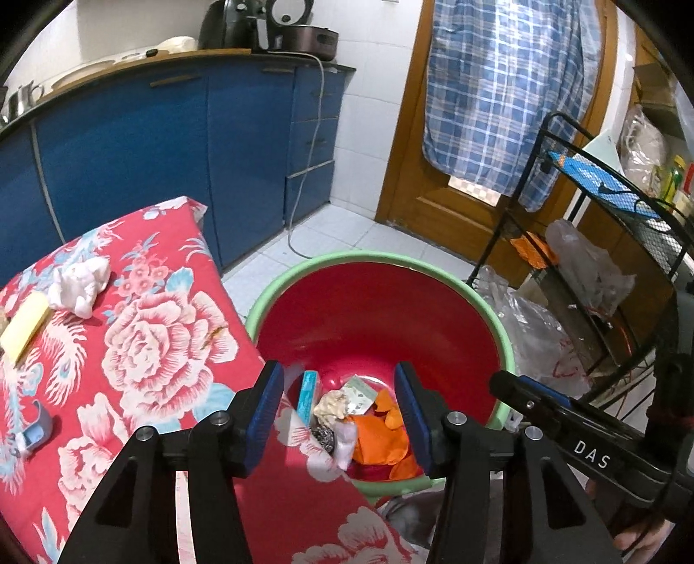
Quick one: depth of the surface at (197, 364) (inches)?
6.3 inches
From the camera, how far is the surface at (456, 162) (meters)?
0.991 meters
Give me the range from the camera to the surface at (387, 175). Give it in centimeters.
120.2 centimeters
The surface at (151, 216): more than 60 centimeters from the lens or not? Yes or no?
No
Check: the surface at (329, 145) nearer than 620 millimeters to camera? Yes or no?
No
